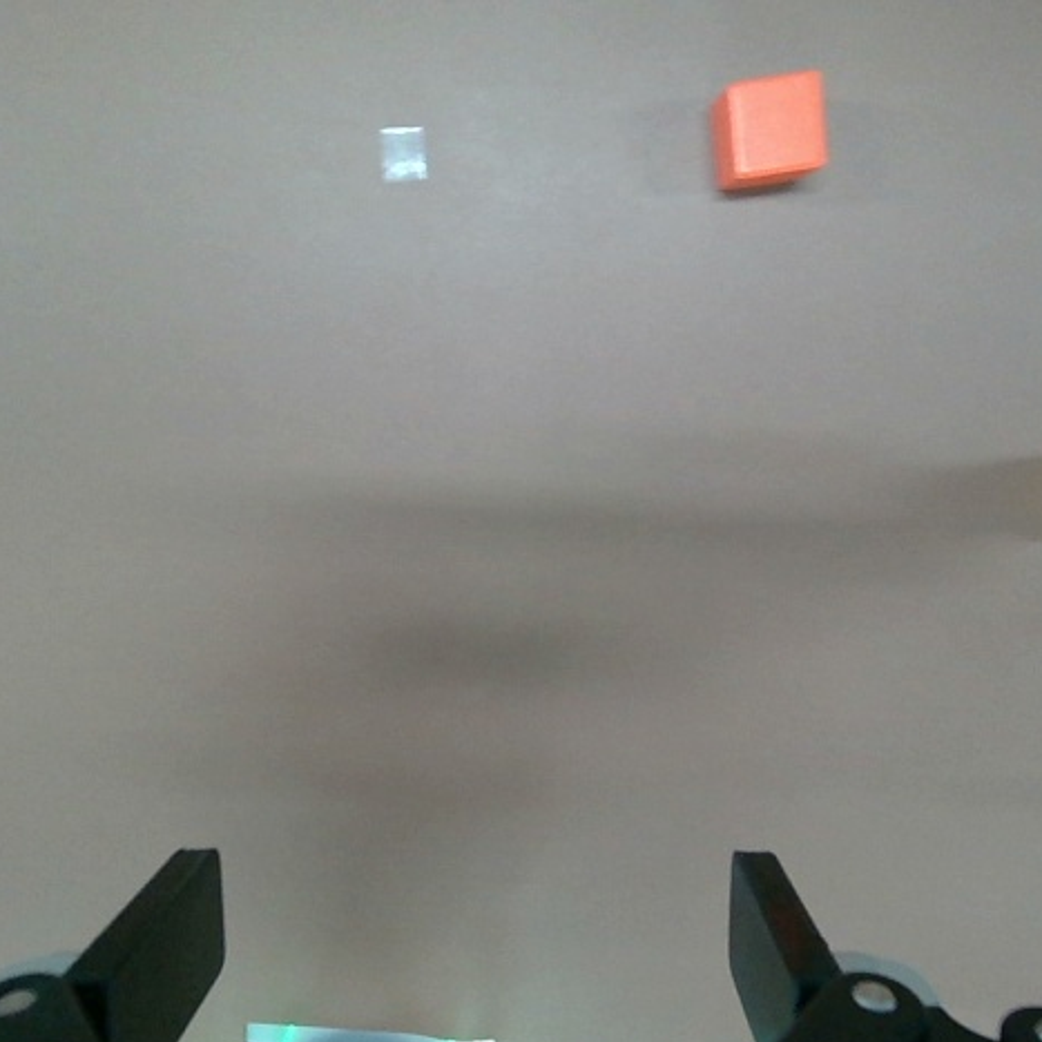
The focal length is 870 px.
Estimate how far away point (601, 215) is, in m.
0.520
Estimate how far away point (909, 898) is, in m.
0.649
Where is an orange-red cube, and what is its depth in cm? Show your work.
Pixel: (766, 121)
Opposite edges: (763, 76), (776, 184)
Size in pixels = sqrt((776 - 763)^2 + (184 - 76)^2) = 109 px
True size ≈ 5.5 cm
Depth = focal length * true size / size in pixels = 870 * 5.5 / 109 = 43.9 cm
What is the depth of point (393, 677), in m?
0.600
